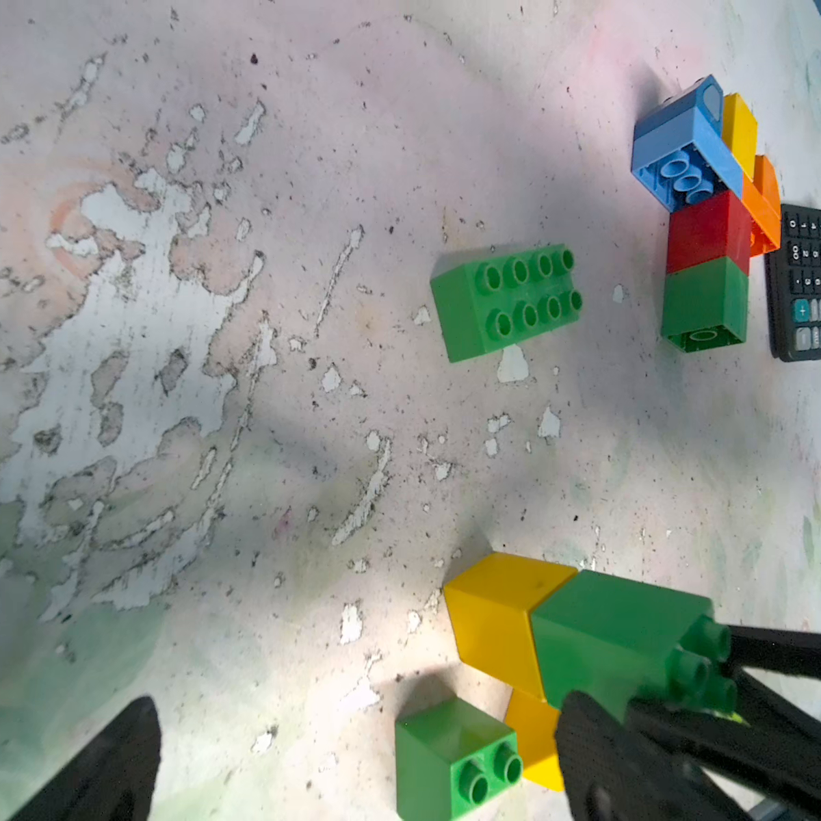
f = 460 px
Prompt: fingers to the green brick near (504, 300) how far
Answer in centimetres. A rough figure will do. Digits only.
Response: 14

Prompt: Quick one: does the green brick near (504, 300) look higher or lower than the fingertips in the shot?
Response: higher

